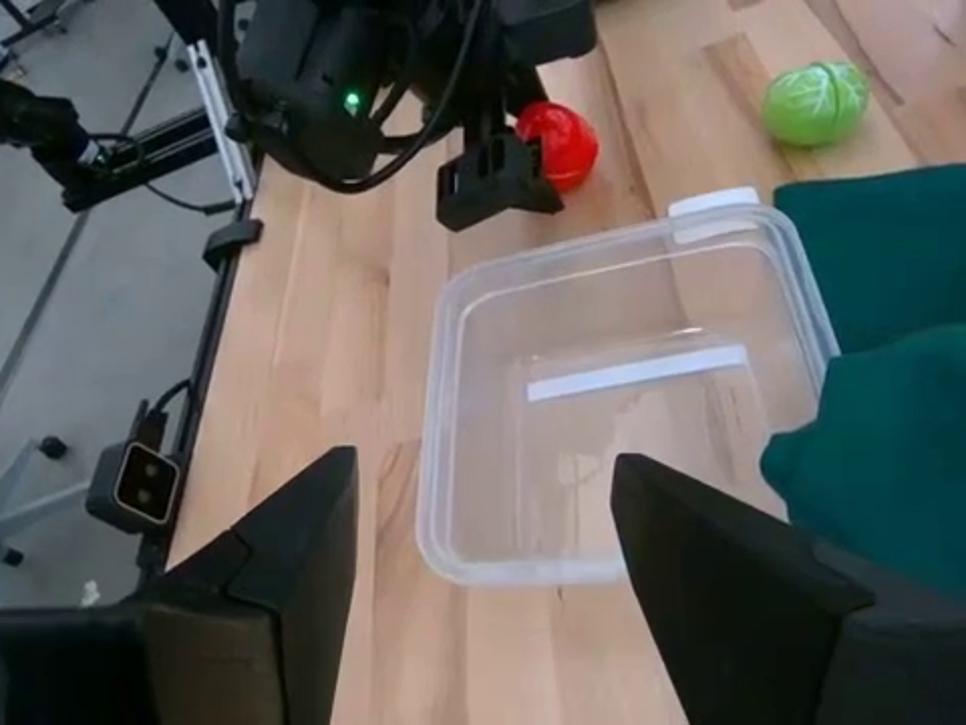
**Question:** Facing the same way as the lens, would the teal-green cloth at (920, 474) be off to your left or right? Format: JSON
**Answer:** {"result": "right"}

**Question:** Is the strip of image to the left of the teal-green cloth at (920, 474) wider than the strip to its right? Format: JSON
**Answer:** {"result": "yes"}

